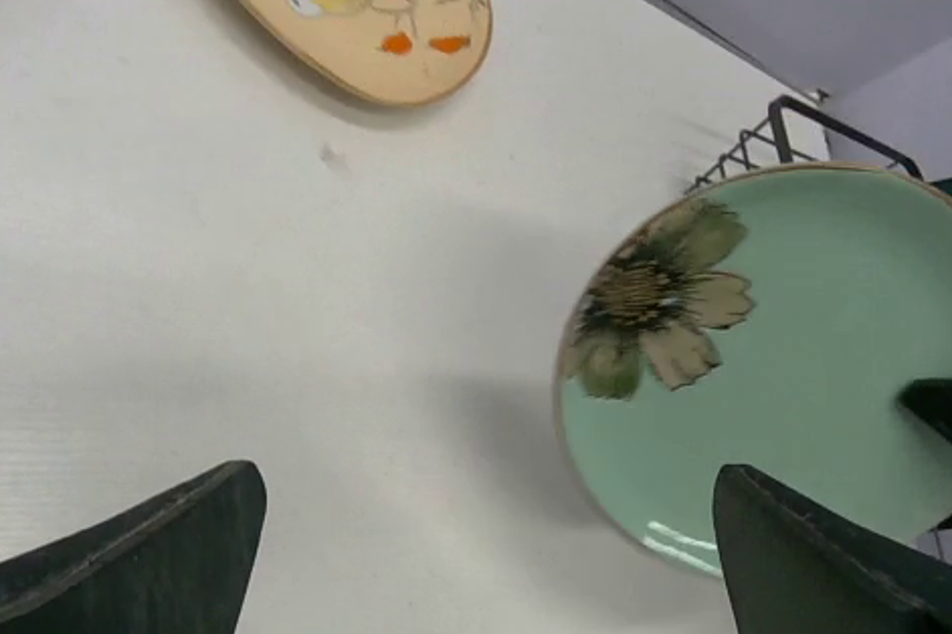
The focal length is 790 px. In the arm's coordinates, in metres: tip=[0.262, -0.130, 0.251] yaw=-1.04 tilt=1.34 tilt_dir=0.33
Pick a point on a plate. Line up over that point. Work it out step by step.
Plate: pixel (756, 330)
Where the gripper would land: (131, 597)
Gap right in the picture ≈ 0.179 m
Gap up in the picture ≈ 0.108 m
Picture right, in the arm's axes = (cos(yaw), sin(yaw)) = (cos(-1.04), sin(-1.04)) = (0.506, -0.862)
Picture up, in the arm's axes = (-sin(yaw), cos(yaw)) = (0.862, 0.506)
Move = gap right × picture right + gap up × picture up = 0.179 × (0.506, -0.862) + 0.108 × (0.862, 0.506) = (0.184, -0.100) m
Target = tip + move = (0.262, -0.130) + (0.184, -0.100) = (0.446, -0.230) m
Length of the move = √(0.184² + (-0.100)²) = 0.209 m
Lined up before moving (within 0.02 m)? 0.209 ≥ 0.02, so no
